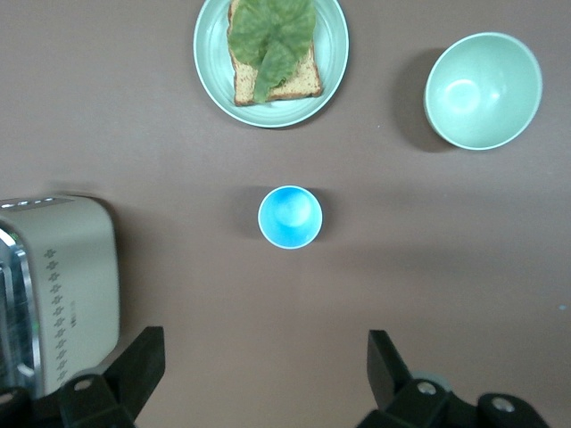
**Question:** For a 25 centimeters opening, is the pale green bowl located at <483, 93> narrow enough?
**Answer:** yes

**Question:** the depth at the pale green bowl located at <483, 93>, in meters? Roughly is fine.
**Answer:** 0.45

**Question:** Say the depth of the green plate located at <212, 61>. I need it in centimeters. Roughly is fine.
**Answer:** 46

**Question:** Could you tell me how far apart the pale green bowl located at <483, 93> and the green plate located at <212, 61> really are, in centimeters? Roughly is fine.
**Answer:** 36

